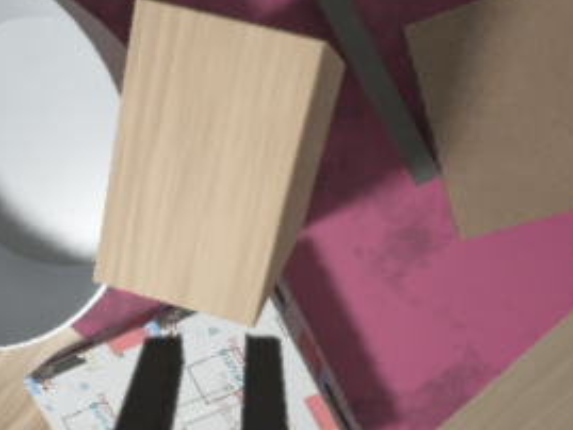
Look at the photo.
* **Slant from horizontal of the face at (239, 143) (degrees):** 0
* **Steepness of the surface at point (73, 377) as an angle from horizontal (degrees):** 0
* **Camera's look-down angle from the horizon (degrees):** 76
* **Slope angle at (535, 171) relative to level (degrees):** 0
